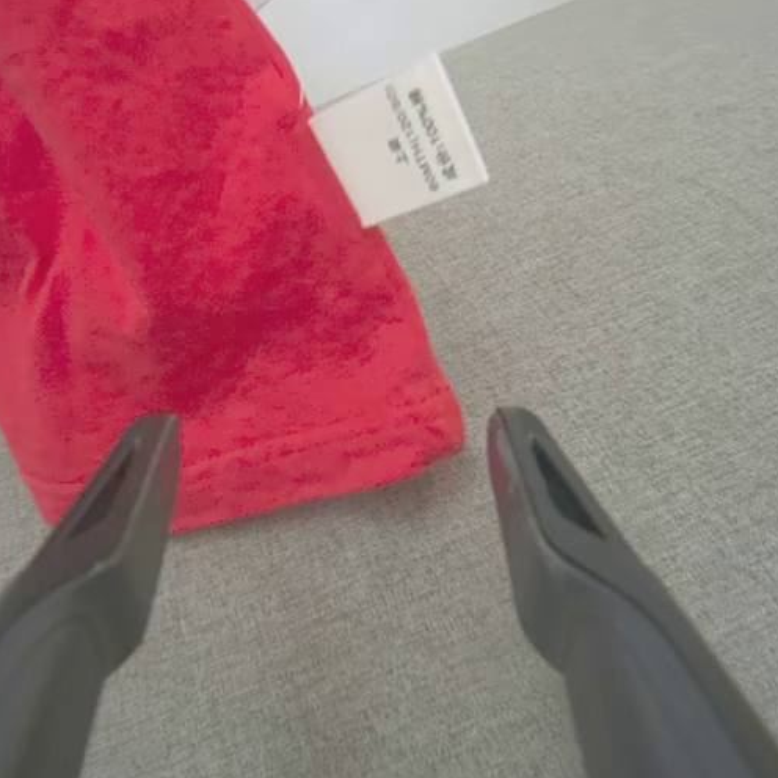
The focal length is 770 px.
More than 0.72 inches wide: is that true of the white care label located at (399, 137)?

yes

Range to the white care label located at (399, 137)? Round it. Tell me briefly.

The white care label located at (399, 137) appears at a camera distance of 15 centimeters.

